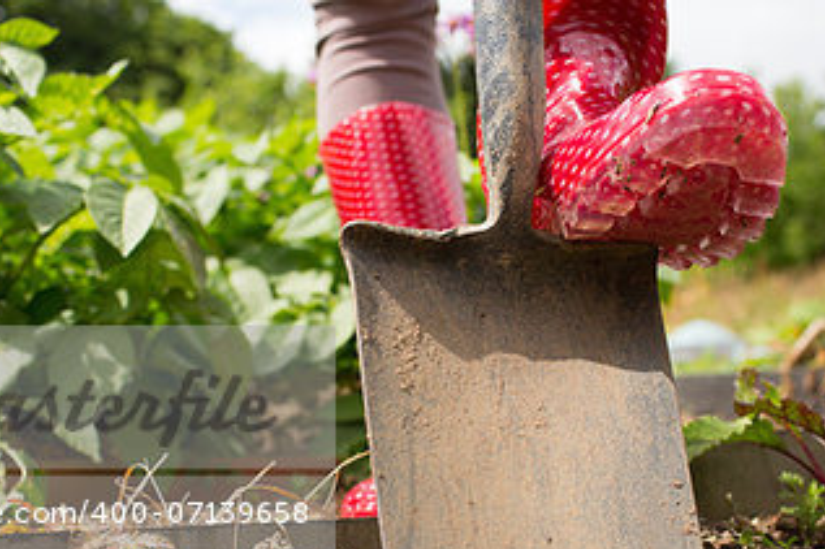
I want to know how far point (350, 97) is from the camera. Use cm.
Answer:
Approximately 99.4 cm.
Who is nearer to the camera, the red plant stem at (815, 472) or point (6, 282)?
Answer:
The red plant stem at (815, 472).
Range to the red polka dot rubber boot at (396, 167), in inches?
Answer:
Approximately 39.0 in.
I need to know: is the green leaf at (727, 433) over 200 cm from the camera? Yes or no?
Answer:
No.
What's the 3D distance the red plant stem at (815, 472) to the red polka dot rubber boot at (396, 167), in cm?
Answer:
Approximately 38.7 cm.
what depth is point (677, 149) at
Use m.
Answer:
Approximately 0.748 m.
